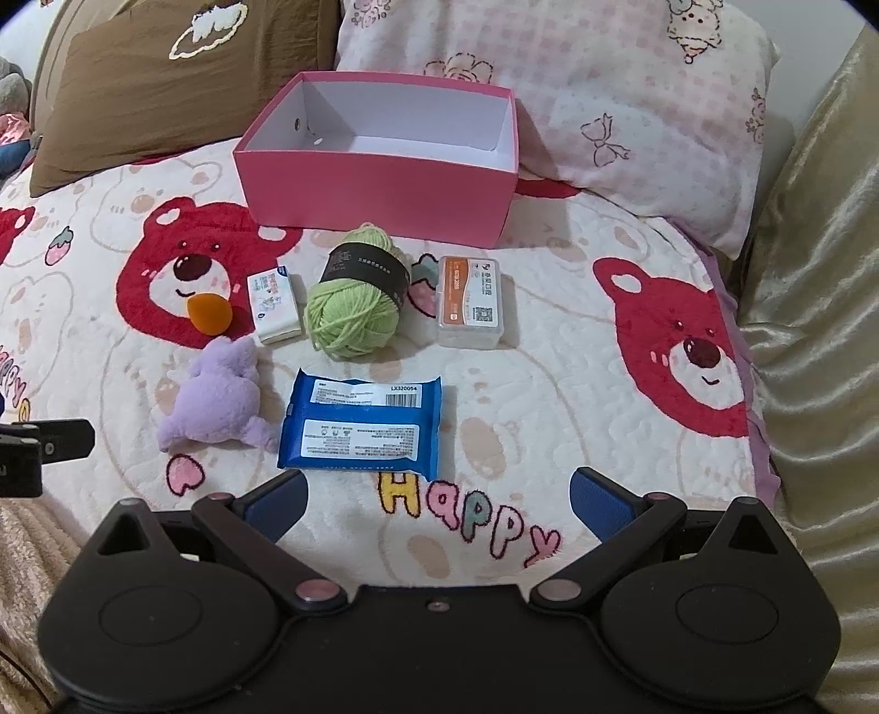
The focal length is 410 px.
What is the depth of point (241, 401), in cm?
29.2
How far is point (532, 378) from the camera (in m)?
0.36
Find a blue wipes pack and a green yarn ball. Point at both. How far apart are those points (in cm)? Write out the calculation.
Blue wipes pack: at (360, 429), depth: about 30.3 cm
Green yarn ball: at (354, 300), depth: about 30.8 cm
Offset across the image: about 9.9 cm
Depth offset = 30.8 - 30.3 = 0.5 cm
Distance = sqrt(offset across the image^2 + depth offset^2) = sqrt(9.9^2 + 0.5^2) = 9.9 cm
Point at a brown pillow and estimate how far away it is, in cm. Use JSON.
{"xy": [159, 83], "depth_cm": 39.5}
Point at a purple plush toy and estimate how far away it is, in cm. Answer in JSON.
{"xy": [217, 399], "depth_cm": 28.4}
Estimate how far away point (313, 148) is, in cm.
48.8
